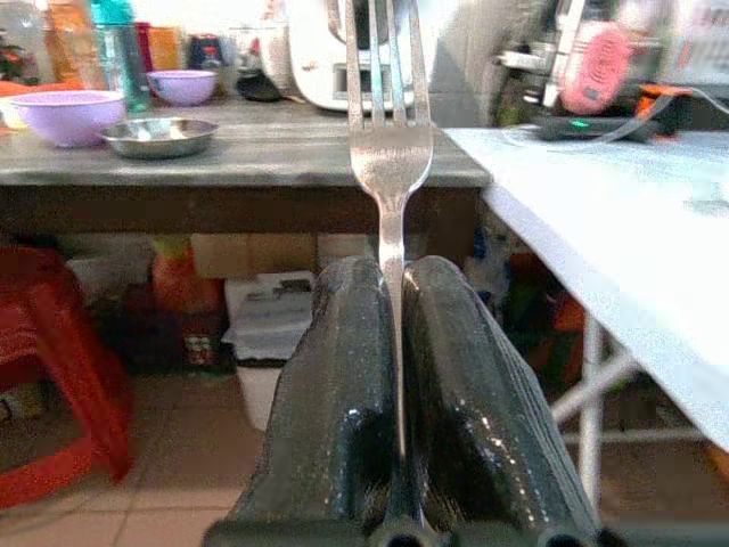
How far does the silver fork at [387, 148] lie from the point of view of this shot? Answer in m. 0.121
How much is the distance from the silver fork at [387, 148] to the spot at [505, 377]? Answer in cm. 7.5
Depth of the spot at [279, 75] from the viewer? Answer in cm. 111.3
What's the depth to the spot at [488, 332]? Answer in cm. 7.0
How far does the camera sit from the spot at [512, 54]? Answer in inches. 37.6
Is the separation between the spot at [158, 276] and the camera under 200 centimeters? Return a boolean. True
